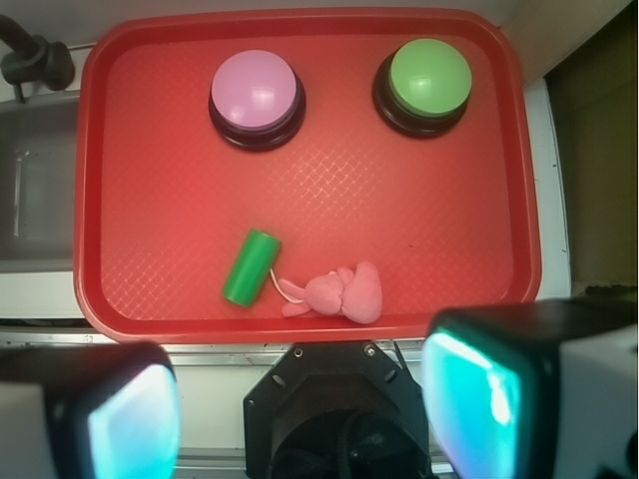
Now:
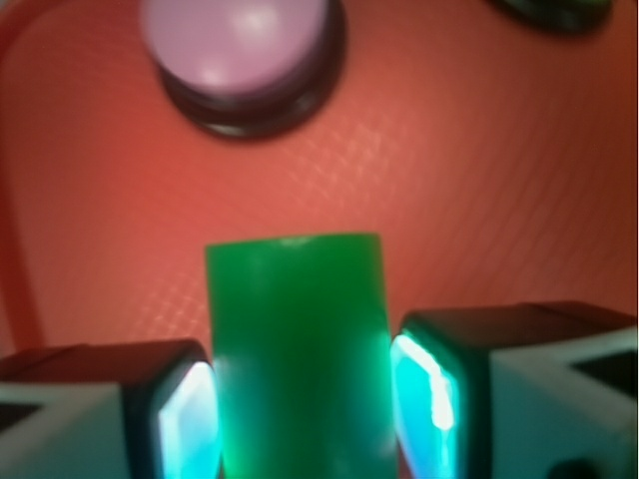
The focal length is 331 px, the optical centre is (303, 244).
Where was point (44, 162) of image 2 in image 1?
[131, 130]
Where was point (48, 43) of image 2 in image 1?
[147, 65]
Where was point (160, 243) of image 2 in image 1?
[187, 188]
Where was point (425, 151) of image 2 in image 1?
[327, 176]
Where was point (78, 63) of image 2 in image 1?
[164, 83]
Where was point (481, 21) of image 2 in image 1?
[371, 121]
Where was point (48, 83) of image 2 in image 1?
[143, 87]
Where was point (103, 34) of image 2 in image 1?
[181, 72]
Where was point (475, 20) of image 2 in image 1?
[368, 120]
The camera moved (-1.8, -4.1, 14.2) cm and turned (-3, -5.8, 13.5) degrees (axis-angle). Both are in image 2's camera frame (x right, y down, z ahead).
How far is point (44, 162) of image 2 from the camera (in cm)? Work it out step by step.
Same point in image 1: (131, 130)
Lens distortion: too large to triangulate
Depth by eye ~ 15.0 cm
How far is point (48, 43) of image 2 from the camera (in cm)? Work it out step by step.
Same point in image 1: (147, 65)
Lens distortion: too large to triangulate
Depth by eye ~ 15.1 cm
